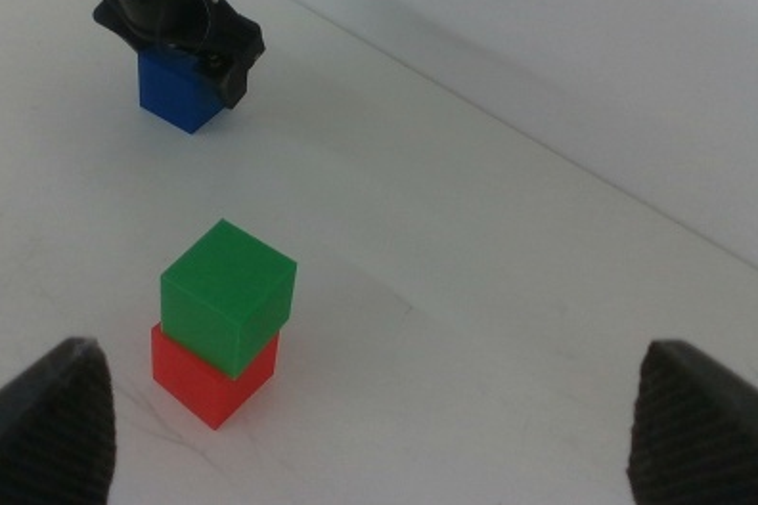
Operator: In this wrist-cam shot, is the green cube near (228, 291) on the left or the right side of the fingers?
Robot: left
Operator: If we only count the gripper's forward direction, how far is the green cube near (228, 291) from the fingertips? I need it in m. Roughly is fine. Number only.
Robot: 0.28
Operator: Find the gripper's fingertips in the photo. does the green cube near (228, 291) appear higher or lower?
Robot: higher
